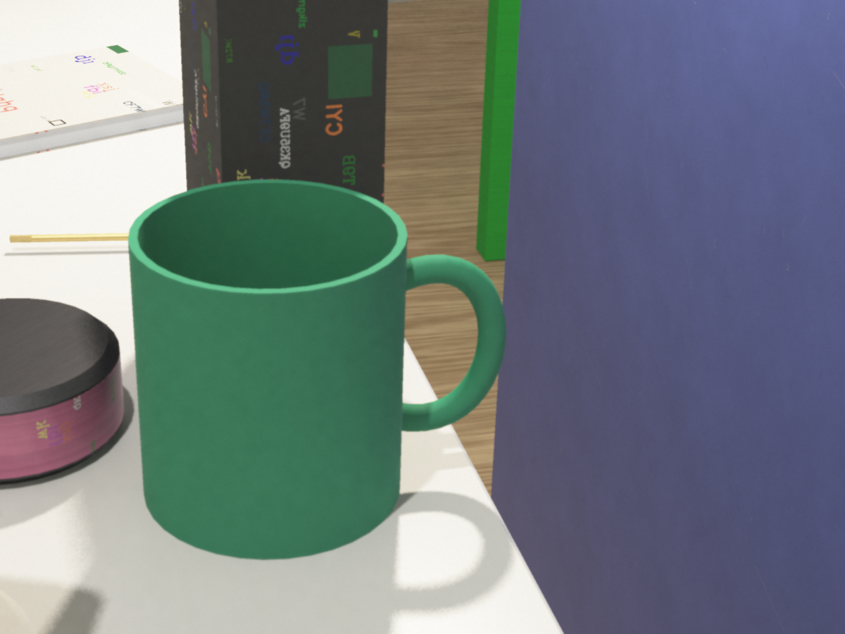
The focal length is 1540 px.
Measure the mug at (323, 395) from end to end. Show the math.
Real span ≈ 12.7 cm
Edge pixels: (310, 182), (333, 549)
Span in the image = sqrt((333 - 310)^2 + (549 - 182)^2) = 368 px
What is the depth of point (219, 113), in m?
0.554
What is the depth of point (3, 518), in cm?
52.1
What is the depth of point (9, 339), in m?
0.560
